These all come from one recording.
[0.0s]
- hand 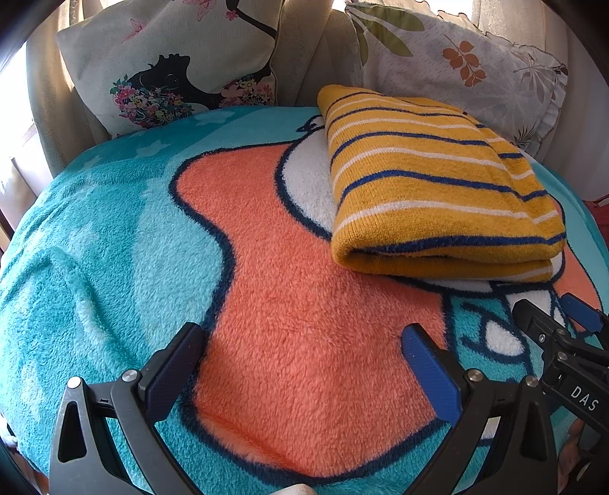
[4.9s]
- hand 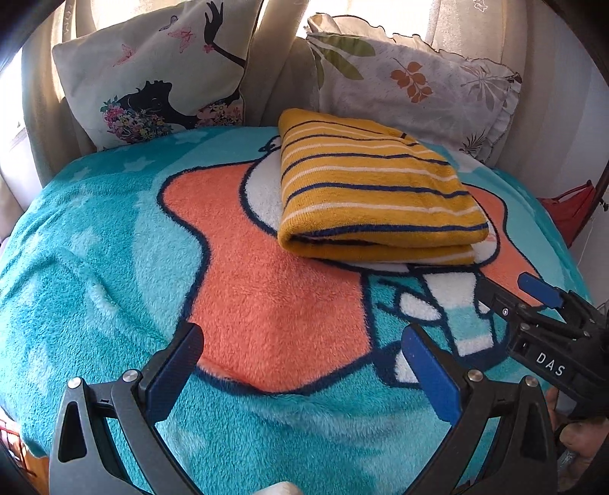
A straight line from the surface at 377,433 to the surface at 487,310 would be 16 cm long.
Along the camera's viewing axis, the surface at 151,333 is 13 cm out.
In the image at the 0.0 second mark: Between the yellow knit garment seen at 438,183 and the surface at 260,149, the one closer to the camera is the yellow knit garment seen at 438,183.
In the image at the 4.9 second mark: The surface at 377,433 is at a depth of 11 cm.
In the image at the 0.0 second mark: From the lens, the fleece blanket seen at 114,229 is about 15 cm away.
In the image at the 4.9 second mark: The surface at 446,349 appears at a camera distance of 15 cm.
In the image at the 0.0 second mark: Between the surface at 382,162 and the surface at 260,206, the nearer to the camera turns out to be the surface at 382,162.
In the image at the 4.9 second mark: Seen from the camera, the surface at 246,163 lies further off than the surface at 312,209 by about 12 cm.
